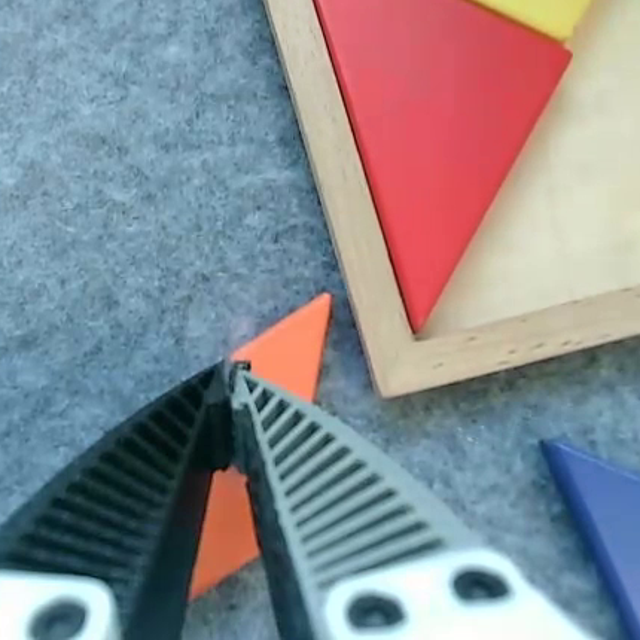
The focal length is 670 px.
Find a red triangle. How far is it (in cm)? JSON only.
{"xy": [447, 82], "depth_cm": 14.1}
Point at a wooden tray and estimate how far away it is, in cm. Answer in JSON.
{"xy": [606, 241], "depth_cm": 14.1}
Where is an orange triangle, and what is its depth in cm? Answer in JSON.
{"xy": [285, 356], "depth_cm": 13.6}
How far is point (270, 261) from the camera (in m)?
0.146
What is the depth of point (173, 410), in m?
0.114
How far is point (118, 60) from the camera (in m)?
0.157
